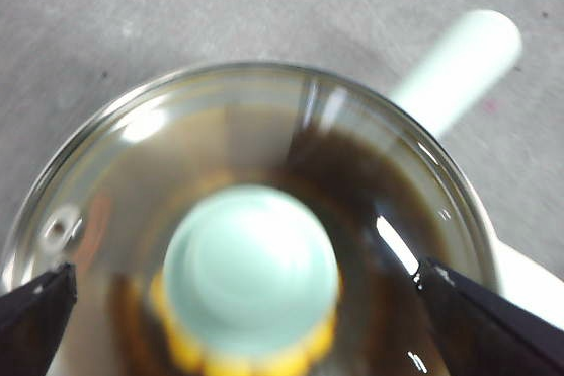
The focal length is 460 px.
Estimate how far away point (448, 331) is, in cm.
10.5
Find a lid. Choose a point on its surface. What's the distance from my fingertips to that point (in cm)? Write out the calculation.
Where the fingertips would meet: at (251, 275), depth ≈ 12.3 cm
Lid: at (221, 204), depth ≈ 12.1 cm
Forward = object depth - fingertip depth = 12.1 - 12.3 = -0.2 cm
Right of the fingertips ≈ -0.8 cm
Down from the fingertips ≈ -1.9 cm
Straight-line distance = sqrt(forward^2 + right^2 + down^2) = sqrt((-0.2)^2 + (-0.8)^2 + (-1.9)^2) = 2.1 cm
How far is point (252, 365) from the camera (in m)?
0.14
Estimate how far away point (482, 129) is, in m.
0.32
